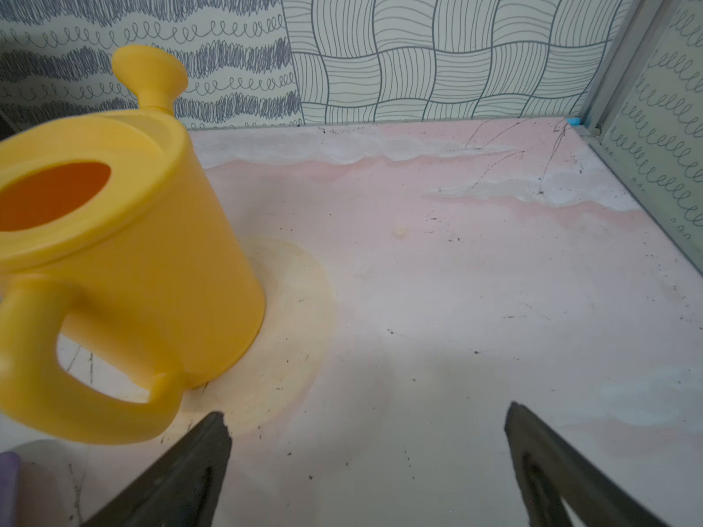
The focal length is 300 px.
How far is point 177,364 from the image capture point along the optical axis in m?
0.17

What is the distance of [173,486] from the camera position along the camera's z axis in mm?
72

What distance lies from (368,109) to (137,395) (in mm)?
380

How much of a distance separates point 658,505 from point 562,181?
0.800ft

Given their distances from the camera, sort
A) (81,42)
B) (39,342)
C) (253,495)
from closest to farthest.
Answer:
(39,342)
(253,495)
(81,42)

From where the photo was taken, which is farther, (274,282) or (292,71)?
(292,71)

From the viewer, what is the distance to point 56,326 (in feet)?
0.33

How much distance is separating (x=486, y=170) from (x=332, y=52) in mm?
225

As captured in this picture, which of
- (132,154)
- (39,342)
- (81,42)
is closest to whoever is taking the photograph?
(39,342)

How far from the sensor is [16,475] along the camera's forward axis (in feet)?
0.51

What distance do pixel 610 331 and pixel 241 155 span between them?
1.225ft

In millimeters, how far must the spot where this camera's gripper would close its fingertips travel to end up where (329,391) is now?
89

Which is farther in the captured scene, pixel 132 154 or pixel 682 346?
pixel 682 346

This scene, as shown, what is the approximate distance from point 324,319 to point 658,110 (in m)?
0.42

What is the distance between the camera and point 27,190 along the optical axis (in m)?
0.12

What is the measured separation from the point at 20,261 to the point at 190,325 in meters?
0.07

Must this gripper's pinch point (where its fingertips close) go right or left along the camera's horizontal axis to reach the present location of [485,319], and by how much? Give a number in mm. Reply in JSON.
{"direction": "right", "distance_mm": 88}

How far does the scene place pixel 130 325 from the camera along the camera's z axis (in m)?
0.13

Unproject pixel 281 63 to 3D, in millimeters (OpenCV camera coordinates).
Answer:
(-85, -231, 364)

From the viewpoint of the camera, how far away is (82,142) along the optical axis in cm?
13.3

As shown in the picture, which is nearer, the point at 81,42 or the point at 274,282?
the point at 274,282

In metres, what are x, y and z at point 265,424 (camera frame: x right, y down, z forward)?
(-0.048, 0.085, 0.172)

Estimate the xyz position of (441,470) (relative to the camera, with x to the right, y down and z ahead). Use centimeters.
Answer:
(4.7, 9.9, 15.2)

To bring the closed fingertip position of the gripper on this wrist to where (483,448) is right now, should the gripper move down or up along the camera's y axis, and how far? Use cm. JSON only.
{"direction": "down", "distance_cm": 4.3}

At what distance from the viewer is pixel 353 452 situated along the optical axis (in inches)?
6.31

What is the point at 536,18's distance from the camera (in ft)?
1.05

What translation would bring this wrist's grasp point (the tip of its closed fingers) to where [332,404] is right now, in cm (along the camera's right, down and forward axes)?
(-1.6, 2.8, 7.9)
